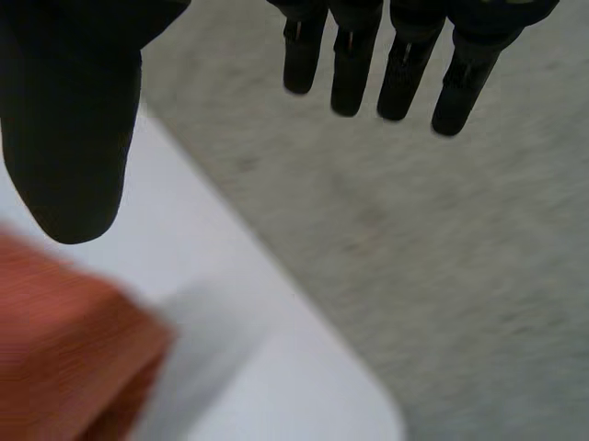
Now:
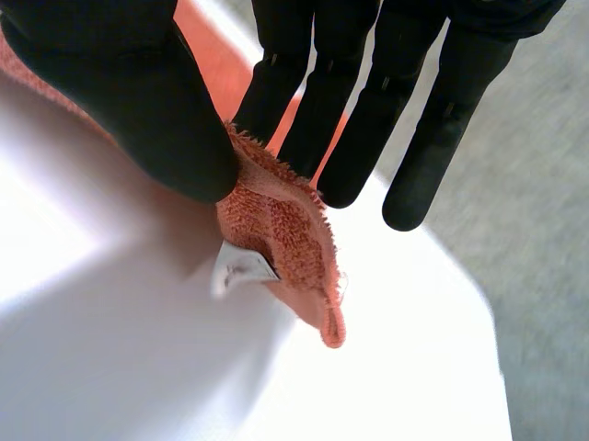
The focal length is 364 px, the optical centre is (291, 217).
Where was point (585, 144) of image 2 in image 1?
[474, 257]
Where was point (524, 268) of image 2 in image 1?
[432, 375]
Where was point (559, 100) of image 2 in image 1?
[448, 216]
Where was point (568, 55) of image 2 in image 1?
[451, 177]
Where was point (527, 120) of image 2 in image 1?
[423, 232]
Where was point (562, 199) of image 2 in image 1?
[460, 308]
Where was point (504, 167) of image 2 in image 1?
[406, 275]
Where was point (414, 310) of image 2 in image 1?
out of view
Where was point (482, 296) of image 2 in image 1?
[394, 405]
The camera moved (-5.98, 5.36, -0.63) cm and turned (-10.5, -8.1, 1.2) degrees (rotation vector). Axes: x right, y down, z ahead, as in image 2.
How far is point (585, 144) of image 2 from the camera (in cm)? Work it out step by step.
In image 1: (474, 257)
Lens distortion: small
Corrected for the turn = (474, 257) rotated by (10.5, 8.1, -1.2) degrees = (544, 186)
Shift in y = 186 - 144 = 42 px
Pixels from centre = 186 - 217 = -31 px
Depth = (focal length * move down - pixels from centre * move ahead) / shift = (364 * 5.36 - (-31) * (-0.63)) / 42 = (1951.04 - 19.53) / 42 = 1931.51 / 42 = 46.0 cm
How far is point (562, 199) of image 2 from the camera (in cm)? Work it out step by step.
In image 1: (460, 308)
Lens distortion: small
Corrected for the turn = (460, 308) rotated by (10.5, 8.1, -1.2) degrees = (523, 240)
Shift in y = 240 - 199 = 41 px
Pixels from centre = 240 - 217 = 23 px
Depth = (focal length * move down - pixels from centre * move ahead) / shift = (364 * 5.36 - 23 * (-0.63)) / 41 = (1951.04 - (-14.49)) / 41 = 1965.53 / 41 = 47.9 cm
